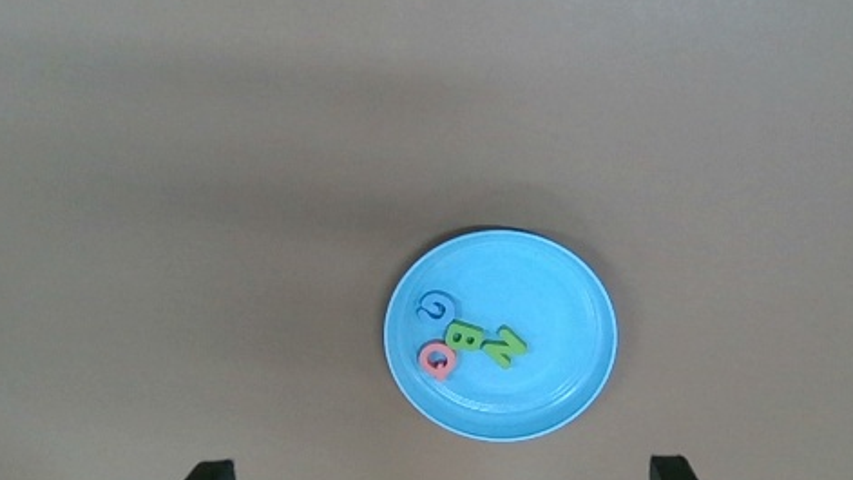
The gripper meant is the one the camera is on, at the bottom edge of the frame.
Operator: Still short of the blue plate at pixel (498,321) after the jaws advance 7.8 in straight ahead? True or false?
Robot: true
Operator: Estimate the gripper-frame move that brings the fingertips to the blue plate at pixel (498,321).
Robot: Shift 0.023 m right, 0.085 m down and 0.441 m forward.
